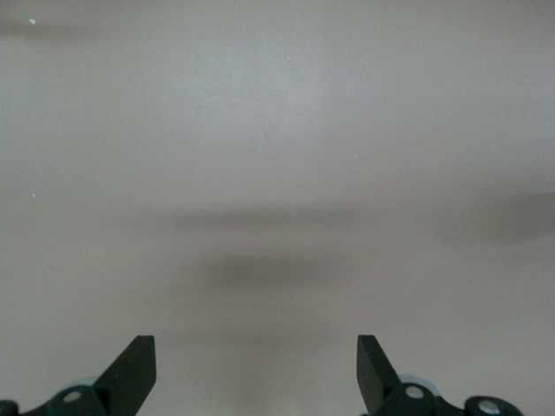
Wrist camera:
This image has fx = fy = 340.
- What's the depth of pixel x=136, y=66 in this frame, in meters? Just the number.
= 0.486
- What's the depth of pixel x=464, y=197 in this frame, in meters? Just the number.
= 0.547
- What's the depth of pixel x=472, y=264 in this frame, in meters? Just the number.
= 0.574
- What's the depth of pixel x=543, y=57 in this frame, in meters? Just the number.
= 0.502
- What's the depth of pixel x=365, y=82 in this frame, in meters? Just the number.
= 0.502
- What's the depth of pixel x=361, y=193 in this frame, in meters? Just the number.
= 0.539
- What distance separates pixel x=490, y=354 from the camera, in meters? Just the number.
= 0.615
